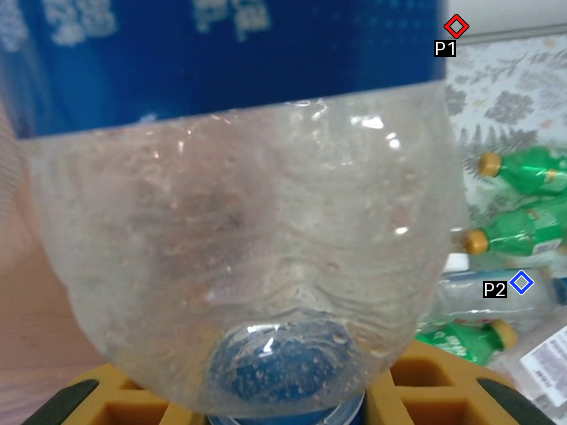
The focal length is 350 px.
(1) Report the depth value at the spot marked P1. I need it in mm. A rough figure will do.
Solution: The depth is 582 millimeters.
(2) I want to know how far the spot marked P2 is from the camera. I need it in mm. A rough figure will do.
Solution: Roughly 392 millimeters from the viewpoint.
